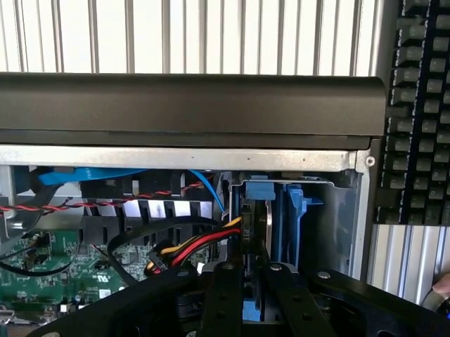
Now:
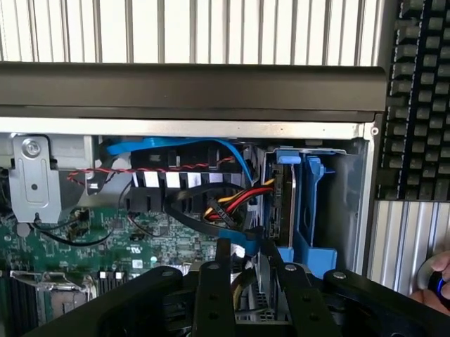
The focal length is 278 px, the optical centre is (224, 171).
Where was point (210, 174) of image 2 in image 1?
[175, 202]
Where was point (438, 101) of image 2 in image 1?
[446, 112]
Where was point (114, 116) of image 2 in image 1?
[34, 141]
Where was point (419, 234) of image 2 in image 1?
[424, 259]
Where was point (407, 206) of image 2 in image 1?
[410, 230]
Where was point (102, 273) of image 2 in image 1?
[63, 306]
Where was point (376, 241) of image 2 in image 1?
[375, 268]
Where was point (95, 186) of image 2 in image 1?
[20, 226]
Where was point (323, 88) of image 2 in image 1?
[302, 105]
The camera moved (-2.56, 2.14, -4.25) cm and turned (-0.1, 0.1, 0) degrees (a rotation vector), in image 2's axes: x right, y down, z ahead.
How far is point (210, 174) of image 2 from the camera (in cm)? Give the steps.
Same point in image 1: (175, 202)
Lens distortion: small
Corrected for the turn = (175, 202) rotated by (0.1, -0.1, 0) degrees = (175, 202)
Parallax in x = 175 − 210 = -35 px
Pixels from centre = 175 − 224 = -49 px
Depth = (focal length × move right − pixels from centre × move ahead) / parallax = (278 × (-2.56) − (-49) × (-4.25)) / (-35) = (-711.68 − 208.25) / (-35) = -919.93 / (-35) = 26.3 cm
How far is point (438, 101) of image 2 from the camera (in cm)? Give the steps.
Same point in image 1: (446, 112)
Lens distortion: small
Corrected for the turn = (446, 112) rotated by (0.1, -0.1, 0) degrees = (445, 112)
Parallax in y = 112 − 101 = 11 px
Pixels from centre = 112 − 171 = -59 px
Depth = (focal length × move down − pixels from centre × move ahead) / parallax = (278 × 2.14 − (-59) × (-4.25)) / 11 = (594.92 − 250.75) / 11 = 344.17 / 11 = 31.3 cm
